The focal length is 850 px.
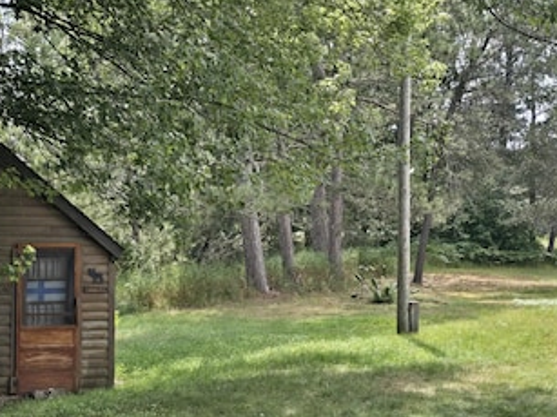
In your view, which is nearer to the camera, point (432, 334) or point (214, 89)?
point (214, 89)

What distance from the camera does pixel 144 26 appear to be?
27.4 ft

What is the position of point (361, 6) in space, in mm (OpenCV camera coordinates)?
(1052, -2568, 10739)

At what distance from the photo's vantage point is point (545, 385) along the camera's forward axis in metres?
12.2

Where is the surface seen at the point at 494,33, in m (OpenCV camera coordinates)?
(7.65, -6.24, 30.39)

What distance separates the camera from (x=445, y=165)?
30.9 m

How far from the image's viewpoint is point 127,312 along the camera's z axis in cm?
2306

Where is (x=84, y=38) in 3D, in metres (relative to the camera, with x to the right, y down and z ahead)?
(-1.98, -1.73, 8.51)

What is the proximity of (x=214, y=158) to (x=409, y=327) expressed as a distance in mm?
9896

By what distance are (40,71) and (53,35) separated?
8.09 feet

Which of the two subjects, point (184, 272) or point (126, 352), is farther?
point (184, 272)

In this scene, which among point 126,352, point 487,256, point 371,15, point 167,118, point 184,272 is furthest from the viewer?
point 487,256

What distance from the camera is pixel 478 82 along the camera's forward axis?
32.9 m

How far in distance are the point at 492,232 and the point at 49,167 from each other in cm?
3739

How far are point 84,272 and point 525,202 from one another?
24.2 meters

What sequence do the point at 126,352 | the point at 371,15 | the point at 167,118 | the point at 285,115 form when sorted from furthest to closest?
the point at 126,352, the point at 371,15, the point at 285,115, the point at 167,118

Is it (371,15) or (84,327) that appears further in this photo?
(84,327)

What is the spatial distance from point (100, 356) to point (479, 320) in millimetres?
9373

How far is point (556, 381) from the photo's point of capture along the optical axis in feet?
40.8

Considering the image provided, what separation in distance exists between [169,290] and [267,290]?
323 cm

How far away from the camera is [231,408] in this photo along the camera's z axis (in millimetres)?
10514

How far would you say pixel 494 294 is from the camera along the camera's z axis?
88.9 feet

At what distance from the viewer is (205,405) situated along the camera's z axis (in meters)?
10.8
